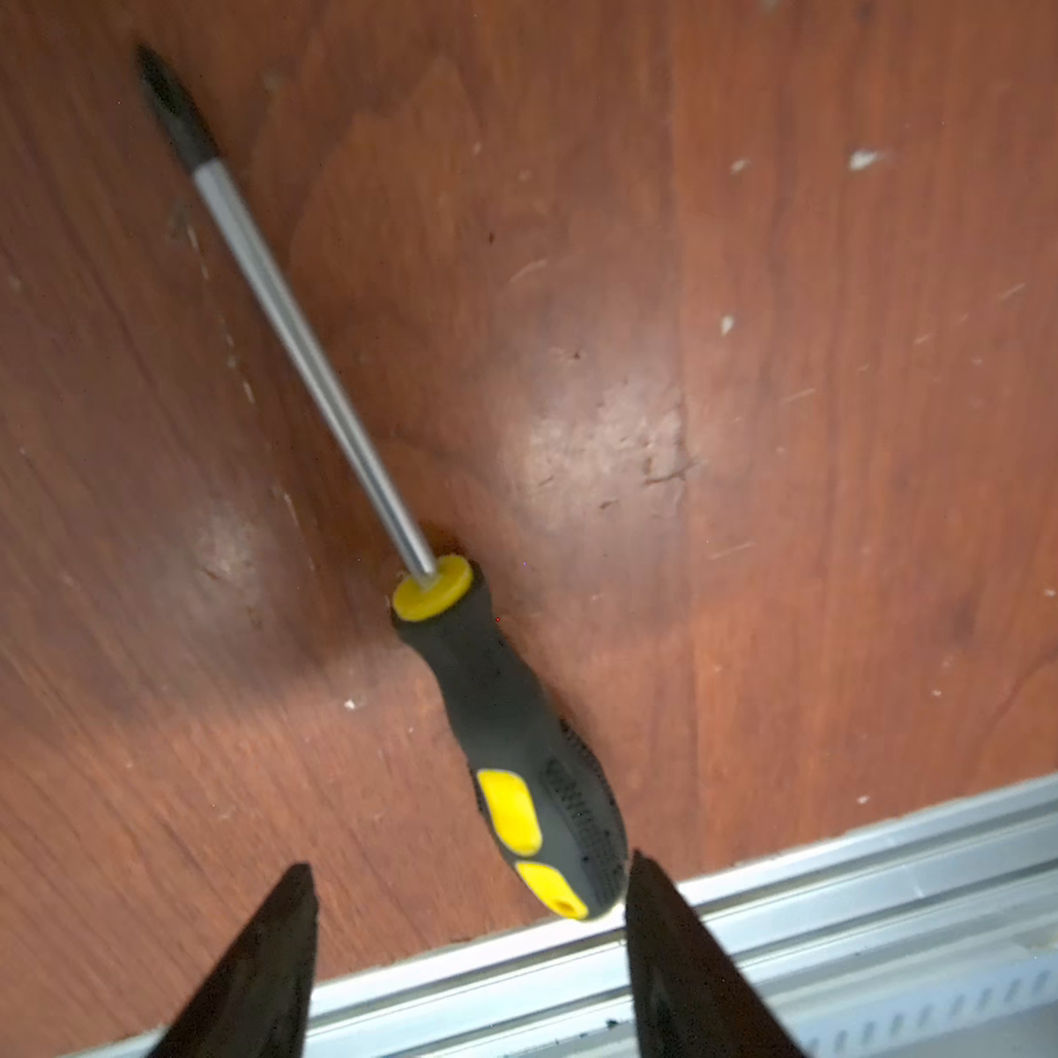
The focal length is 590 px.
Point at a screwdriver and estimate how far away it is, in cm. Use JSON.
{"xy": [539, 780], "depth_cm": 11.0}
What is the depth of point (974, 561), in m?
0.129
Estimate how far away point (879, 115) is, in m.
0.088
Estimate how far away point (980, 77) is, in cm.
8.7
